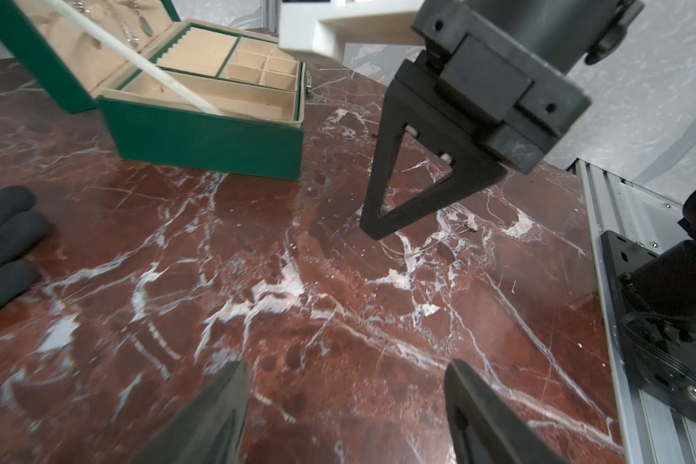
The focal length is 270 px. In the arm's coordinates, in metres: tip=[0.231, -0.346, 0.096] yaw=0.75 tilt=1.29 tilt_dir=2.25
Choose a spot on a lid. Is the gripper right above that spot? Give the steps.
Lid: at (70, 63)
Going straight down, the gripper lands at: (311, 433)
Gap right in the picture ≈ -0.226 m
Gap up in the picture ≈ 0.211 m
Picture right, in the arm's axes = (cos(yaw), sin(yaw)) = (cos(0.75), sin(0.75)) = (0.732, 0.682)
Picture up, in the arm's axes = (-sin(yaw), cos(yaw)) = (-0.682, 0.732)
Move = gap right × picture right + gap up × picture up = -0.226 × (0.732, 0.682) + 0.211 × (-0.682, 0.732) = (-0.309, 0.000) m
New position = tip + move = (0.231, -0.346) + (-0.309, 0.000) = (-0.078, -0.346) m
Distance to move = √((-0.309)² + 0.000²) = 0.309 m
Lined up (within 0.02 m)? 0.309 ≥ 0.02, so no
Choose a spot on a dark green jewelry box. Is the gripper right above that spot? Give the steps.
Dark green jewelry box: at (231, 65)
Going straight down, the gripper lands at: (311, 433)
Gap right in the picture ≈ -0.131 m
Gap up in the picture ≈ 0.320 m
Picture right, in the arm's axes = (cos(yaw), sin(yaw)) = (cos(0.75), sin(0.75)) = (0.732, 0.682)
Picture up, in the arm's axes = (-sin(yaw), cos(yaw)) = (-0.682, 0.732)
Move = gap right × picture right + gap up × picture up = -0.131 × (0.732, 0.682) + 0.320 × (-0.682, 0.732) = (-0.314, 0.145) m
New position = tip + move = (0.231, -0.346) + (-0.314, 0.145) = (-0.083, -0.201) m
Distance to move = √((-0.314)² + 0.145²) = 0.346 m
Lined up (within 0.02 m)? 0.346 ≥ 0.02, so no
